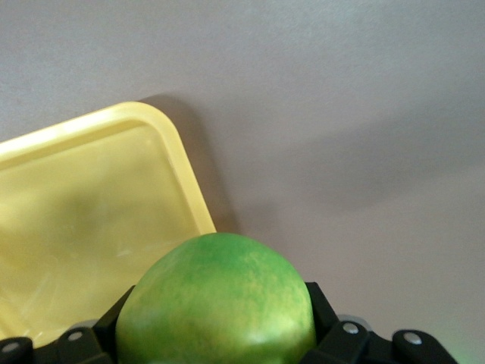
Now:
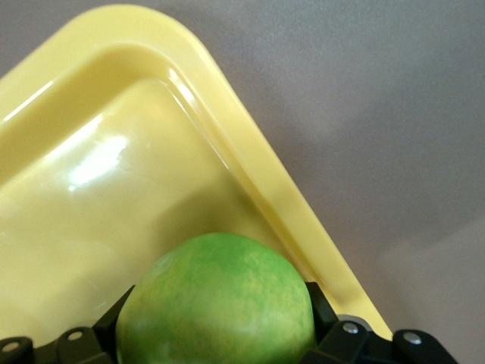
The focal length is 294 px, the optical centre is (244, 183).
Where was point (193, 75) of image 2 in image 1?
[167, 140]
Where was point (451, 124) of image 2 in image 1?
[296, 190]
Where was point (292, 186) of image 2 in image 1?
[201, 201]
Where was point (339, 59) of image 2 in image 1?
[247, 143]
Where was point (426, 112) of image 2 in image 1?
[285, 181]
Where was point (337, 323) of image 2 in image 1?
on the gripper
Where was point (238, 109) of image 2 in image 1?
[184, 160]
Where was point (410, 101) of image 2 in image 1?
[278, 173]
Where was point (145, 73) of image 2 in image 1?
[146, 125]
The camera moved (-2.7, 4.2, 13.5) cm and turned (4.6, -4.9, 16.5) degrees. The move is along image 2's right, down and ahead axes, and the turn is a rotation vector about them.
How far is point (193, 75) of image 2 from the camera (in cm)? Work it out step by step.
Match in image 1: (167, 140)
Lens distortion: small
With the camera's turn undone = (167, 140) rotated by (-4.6, 4.9, -16.5) degrees = (188, 184)
Parallax in y = 184 - 75 = 109 px
Pixels from centre = 184 - 183 = 1 px
Depth = (focal length * move down - pixels from centre * move ahead) / parallax = (294 * 4.2 - 1 * 13.5) / 109 = (1234.8 - 13.5) / 109 = 1221.3 / 109 = 11.2 cm
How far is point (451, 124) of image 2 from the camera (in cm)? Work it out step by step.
Match in image 1: (296, 190)
Lens distortion: small
With the camera's turn undone = (296, 190) rotated by (-4.6, 4.9, -16.5) degrees = (326, 195)
Parallax in x = 326 - 451 = -125 px
Pixels from centre = 326 - 244 = 82 px
Depth = (focal length * move right - pixels from centre * move ahead) / parallax = (294 * (-2.7) - 82 * 13.5) / (-125) = (-793.8 - 1107) / (-125) = -1900.8 / (-125) = 15.2 cm
